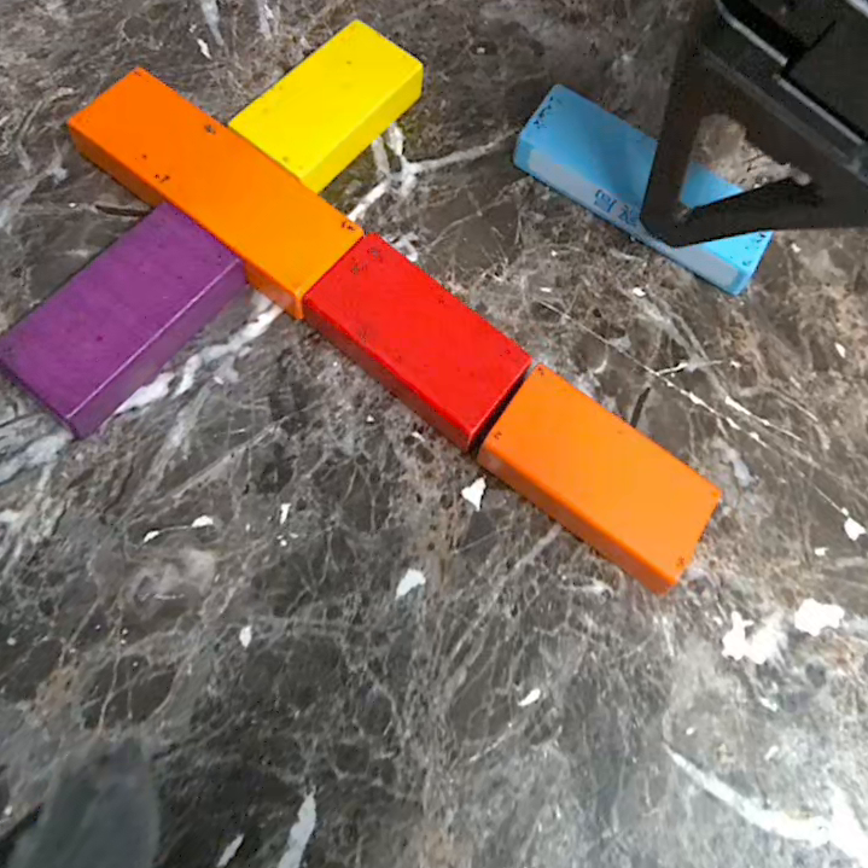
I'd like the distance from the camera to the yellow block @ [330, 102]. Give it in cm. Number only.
25.9

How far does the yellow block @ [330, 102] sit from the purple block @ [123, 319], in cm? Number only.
9.0

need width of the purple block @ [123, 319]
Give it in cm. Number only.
3.3

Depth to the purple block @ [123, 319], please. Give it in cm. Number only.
21.4

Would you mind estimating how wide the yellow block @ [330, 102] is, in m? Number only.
0.033

